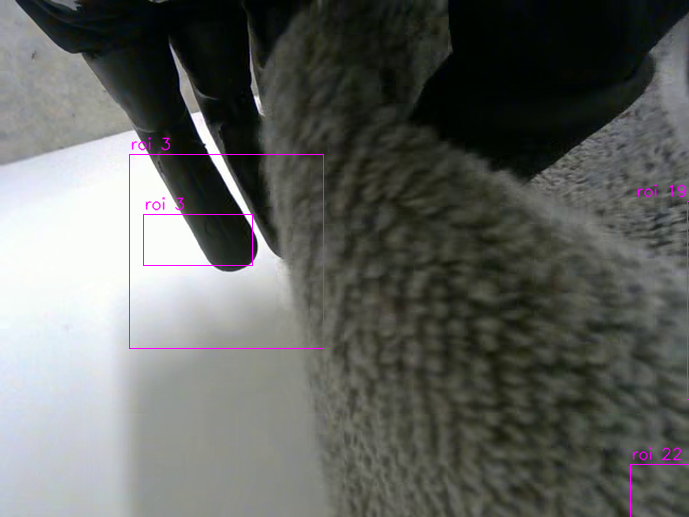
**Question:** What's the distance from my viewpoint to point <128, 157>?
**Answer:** 17.6 inches

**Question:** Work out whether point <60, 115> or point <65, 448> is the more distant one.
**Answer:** point <60, 115>

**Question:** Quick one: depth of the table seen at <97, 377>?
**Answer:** 8.6 inches

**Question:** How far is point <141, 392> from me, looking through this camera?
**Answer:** 8.3 inches

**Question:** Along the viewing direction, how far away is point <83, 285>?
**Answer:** 10.3 inches

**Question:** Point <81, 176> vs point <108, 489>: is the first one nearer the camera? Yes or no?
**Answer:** no

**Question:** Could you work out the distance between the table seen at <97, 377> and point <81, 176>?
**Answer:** 11.2 inches

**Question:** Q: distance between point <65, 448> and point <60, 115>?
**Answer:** 17.5 inches

